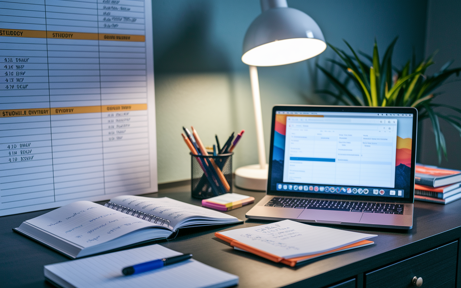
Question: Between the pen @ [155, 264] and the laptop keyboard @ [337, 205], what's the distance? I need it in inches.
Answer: 18 inches

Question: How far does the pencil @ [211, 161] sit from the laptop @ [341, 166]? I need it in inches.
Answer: 11 inches

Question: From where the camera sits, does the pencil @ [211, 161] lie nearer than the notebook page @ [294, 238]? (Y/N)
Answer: N

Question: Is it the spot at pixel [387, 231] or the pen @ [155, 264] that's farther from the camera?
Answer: The spot at pixel [387, 231]

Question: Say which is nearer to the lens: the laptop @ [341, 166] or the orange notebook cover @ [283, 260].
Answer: The orange notebook cover

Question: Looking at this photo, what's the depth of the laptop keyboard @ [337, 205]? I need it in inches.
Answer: 43 inches

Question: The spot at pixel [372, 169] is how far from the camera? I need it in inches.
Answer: 44 inches

